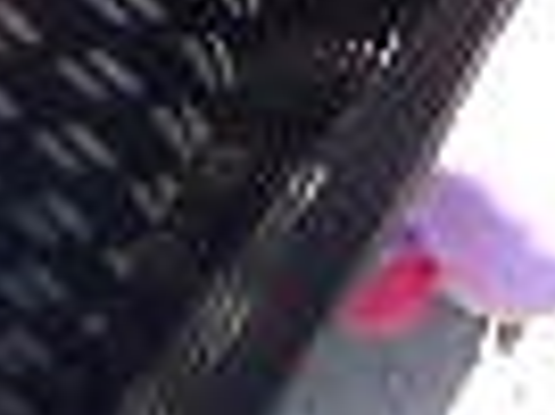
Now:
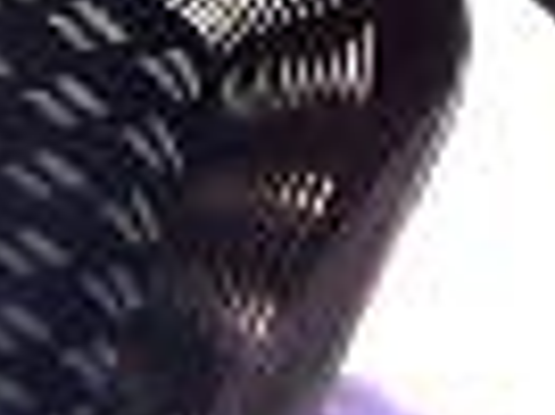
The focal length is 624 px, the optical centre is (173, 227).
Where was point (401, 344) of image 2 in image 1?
[508, 138]
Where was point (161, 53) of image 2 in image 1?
out of view
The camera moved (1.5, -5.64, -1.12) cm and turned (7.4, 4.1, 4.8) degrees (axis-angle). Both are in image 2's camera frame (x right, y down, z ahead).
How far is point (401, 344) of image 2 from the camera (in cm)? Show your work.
In image 1: (508, 138)
Lens distortion: too large to triangulate
Depth: about 22.2 cm
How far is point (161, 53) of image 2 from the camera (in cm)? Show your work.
In image 1: out of view, so can't triangulate
Depth: about 26.1 cm
